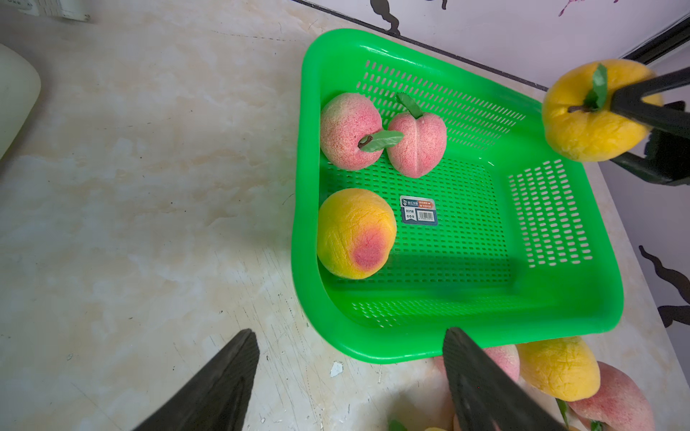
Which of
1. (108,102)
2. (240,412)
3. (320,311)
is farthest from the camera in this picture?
(108,102)

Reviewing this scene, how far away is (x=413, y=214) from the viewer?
305mm

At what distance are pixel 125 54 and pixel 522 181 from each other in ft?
1.67

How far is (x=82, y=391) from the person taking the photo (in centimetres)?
16.3

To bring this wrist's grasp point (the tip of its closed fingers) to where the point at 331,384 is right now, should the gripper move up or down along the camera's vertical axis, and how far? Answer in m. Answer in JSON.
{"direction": "down", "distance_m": 0.101}

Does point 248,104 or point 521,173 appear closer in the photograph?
point 248,104

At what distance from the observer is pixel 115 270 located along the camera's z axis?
18.8 cm

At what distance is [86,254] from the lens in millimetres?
184

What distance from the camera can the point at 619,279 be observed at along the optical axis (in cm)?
26.9

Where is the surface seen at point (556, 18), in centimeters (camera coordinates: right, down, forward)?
(40.4, -34.2, 46.3)

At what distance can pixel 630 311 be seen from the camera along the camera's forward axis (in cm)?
43.2

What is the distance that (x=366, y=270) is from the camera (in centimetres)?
19.8

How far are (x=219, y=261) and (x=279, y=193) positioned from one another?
8.3 cm

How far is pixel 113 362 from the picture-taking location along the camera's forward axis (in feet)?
0.57

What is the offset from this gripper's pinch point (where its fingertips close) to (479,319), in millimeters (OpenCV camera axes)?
(106, 34, 98)

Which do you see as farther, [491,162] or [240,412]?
[491,162]

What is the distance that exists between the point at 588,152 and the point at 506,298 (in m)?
0.18

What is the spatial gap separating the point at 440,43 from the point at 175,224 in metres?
0.54

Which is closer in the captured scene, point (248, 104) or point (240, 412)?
point (240, 412)

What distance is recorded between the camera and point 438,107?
0.30 meters

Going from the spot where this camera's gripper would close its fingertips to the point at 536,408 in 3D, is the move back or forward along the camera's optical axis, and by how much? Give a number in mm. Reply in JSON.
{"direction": "back", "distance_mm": 36}

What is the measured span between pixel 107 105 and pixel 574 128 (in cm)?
41.4

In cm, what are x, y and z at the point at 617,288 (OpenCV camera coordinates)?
(29.8, 8.4, 26.4)

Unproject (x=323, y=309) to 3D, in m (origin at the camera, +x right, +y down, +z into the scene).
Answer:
(-0.014, 0.058, 0.145)

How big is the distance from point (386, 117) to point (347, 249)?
0.576ft

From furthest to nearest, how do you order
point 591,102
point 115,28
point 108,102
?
point 115,28 → point 108,102 → point 591,102

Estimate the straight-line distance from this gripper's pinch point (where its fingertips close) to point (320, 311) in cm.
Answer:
5.2
